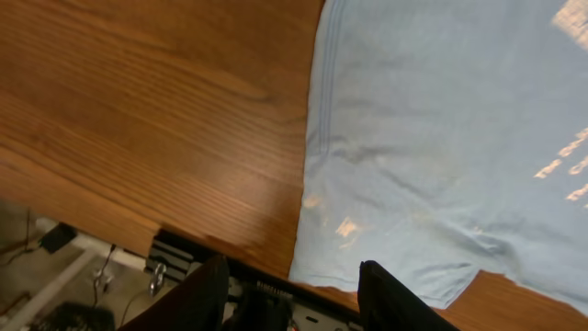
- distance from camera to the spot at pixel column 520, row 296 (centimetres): 33
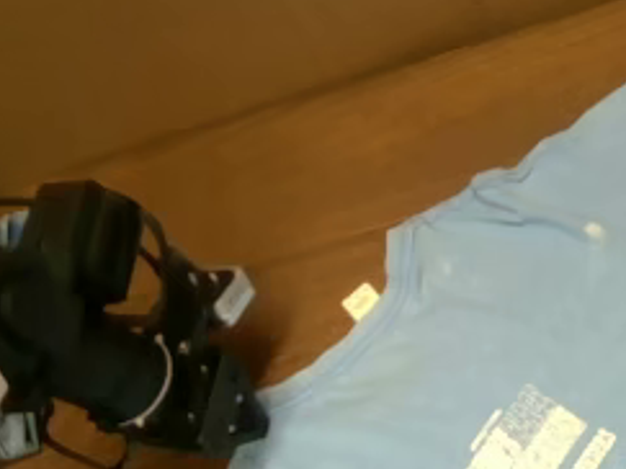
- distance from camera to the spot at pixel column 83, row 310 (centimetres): 48
